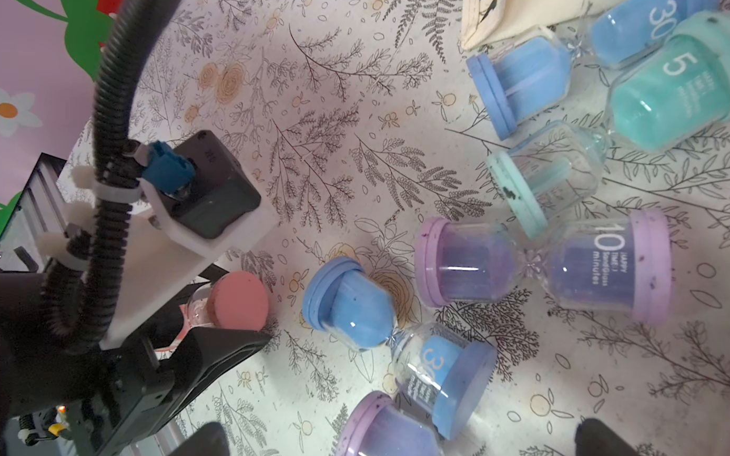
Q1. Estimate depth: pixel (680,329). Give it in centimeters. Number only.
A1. 13.8

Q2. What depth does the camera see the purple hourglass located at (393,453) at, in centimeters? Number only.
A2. 16.1

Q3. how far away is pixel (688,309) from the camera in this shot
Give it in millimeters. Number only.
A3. 139

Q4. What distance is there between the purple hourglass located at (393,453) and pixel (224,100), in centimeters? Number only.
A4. 32.4

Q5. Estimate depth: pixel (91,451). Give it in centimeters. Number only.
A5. 19.1

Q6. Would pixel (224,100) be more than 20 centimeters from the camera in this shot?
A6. Yes.

